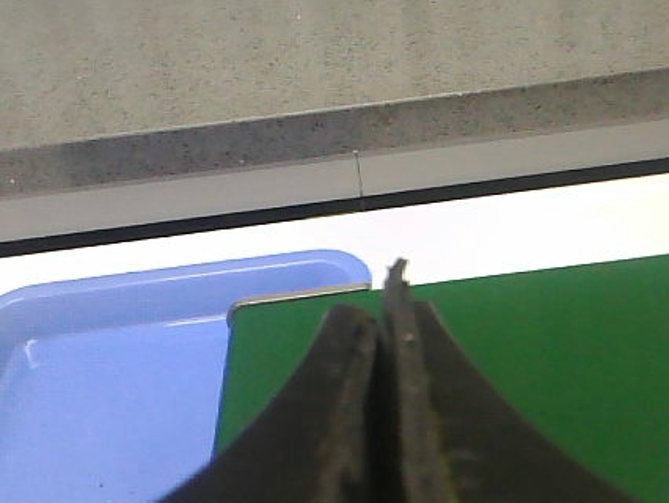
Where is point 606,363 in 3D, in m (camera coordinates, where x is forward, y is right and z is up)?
(0.365, 0.128, -0.053)

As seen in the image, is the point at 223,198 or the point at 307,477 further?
the point at 223,198

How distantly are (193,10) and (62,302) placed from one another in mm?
356

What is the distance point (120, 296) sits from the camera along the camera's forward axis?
0.53 metres

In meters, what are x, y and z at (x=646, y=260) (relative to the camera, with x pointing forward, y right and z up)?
(0.414, 0.169, -0.005)

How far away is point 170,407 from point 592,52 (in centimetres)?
38.9

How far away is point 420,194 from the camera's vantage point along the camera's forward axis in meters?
0.61

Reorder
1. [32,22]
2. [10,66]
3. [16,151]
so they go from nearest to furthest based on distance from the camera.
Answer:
1. [16,151]
2. [10,66]
3. [32,22]

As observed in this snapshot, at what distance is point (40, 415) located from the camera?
0.49 m

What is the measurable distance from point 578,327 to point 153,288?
0.917 ft

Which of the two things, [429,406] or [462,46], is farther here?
[462,46]

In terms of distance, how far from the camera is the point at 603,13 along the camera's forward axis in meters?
0.62

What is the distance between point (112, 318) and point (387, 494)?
1.506 ft

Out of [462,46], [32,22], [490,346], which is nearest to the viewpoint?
[490,346]

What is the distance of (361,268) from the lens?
50.7 cm

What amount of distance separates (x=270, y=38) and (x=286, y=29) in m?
0.03

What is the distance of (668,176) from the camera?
0.59m

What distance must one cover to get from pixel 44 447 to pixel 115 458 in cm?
4.7

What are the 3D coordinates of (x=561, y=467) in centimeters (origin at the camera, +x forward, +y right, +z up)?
(7.4, 2.1, -2.0)

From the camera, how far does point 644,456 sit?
1.065ft

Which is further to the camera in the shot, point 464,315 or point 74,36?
point 74,36

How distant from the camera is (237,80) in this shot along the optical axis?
0.61 metres

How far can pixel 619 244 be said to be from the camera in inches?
21.10
